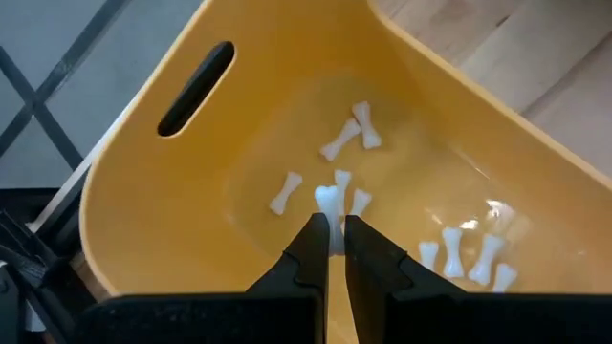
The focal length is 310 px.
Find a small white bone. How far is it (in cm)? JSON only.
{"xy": [479, 275], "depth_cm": 15.2}
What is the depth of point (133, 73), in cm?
118.8
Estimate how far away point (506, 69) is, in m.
0.155
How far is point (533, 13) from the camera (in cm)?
15.2
